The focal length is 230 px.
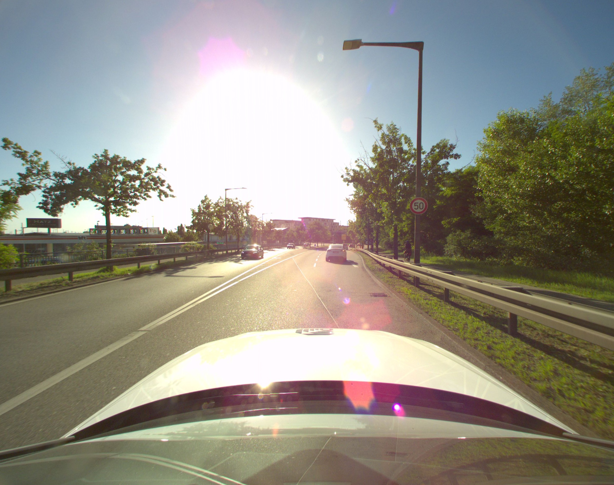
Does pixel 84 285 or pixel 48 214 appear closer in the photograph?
pixel 84 285

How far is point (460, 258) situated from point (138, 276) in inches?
838

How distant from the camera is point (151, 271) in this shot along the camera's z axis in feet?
41.1

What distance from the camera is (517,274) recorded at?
942 centimetres

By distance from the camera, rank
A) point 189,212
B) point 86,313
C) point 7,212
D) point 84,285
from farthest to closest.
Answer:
point 189,212
point 7,212
point 84,285
point 86,313

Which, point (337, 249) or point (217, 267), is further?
point (337, 249)

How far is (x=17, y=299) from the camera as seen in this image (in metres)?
6.30

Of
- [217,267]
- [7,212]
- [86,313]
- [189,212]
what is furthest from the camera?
[189,212]

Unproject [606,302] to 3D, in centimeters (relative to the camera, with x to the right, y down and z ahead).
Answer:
(666, 136, 518)

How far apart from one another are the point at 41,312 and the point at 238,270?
8384 mm

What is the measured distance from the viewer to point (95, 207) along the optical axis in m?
11.3

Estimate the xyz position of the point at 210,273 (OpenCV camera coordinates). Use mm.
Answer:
(-5384, 1692, 12277)

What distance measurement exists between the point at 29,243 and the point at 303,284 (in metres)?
34.8

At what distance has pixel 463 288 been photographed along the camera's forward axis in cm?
414

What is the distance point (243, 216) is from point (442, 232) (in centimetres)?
2819

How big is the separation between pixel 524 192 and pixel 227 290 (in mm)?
12092

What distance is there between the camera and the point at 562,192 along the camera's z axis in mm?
8657

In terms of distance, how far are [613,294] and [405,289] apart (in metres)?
4.75

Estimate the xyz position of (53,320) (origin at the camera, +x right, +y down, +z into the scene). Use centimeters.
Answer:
(-534, 162, 476)

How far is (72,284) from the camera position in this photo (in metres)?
8.15

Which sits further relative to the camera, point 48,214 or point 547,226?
point 547,226

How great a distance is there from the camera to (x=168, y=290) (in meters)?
7.78

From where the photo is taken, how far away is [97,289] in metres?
7.85
